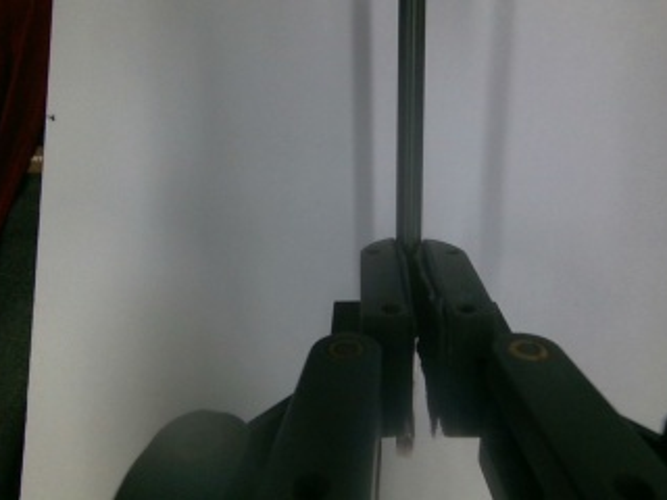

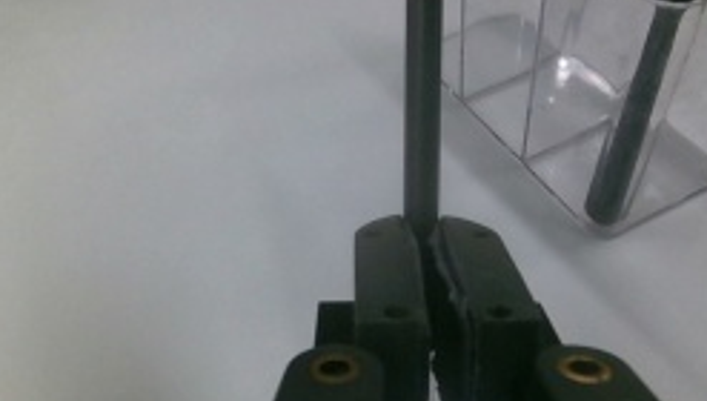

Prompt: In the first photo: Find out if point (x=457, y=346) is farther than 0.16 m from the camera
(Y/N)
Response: N

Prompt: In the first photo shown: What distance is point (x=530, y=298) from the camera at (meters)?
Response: 0.143 m

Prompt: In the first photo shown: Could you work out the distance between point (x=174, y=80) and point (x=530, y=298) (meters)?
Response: 0.138 m

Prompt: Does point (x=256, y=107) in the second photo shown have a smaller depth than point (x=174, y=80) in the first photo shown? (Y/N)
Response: N

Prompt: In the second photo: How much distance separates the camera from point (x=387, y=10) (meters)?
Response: 0.305 m

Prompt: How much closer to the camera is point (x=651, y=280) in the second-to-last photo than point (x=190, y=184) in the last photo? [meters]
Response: 0.102 m

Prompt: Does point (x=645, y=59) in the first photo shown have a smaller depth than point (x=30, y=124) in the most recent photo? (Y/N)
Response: Y

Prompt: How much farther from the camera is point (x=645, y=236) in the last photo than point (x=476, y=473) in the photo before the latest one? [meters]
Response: 0.053 m

